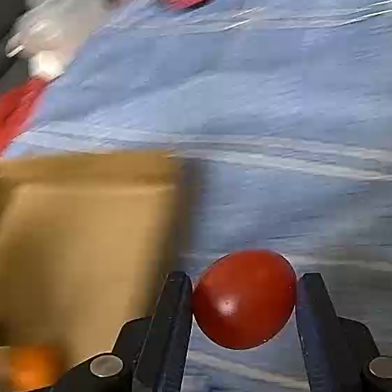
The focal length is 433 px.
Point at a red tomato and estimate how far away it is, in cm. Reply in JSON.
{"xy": [244, 300], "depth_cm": 10.8}
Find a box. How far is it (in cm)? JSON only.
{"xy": [78, 228], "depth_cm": 31.4}
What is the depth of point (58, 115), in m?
0.401
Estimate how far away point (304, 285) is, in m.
0.112
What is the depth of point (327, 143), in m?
0.274
